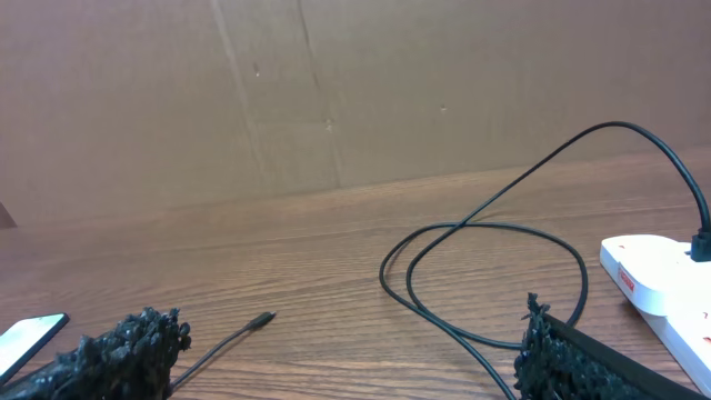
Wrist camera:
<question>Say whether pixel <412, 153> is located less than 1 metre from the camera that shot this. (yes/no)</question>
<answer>yes</answer>
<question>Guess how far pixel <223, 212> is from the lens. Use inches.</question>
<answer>26.4 inches</answer>
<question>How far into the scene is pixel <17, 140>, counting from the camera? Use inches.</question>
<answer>29.4 inches</answer>
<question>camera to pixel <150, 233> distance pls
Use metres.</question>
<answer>0.656 metres</answer>
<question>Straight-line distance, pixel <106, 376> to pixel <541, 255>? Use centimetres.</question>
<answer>40.4 centimetres</answer>
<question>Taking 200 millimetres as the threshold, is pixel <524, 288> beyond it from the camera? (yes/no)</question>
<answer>yes</answer>
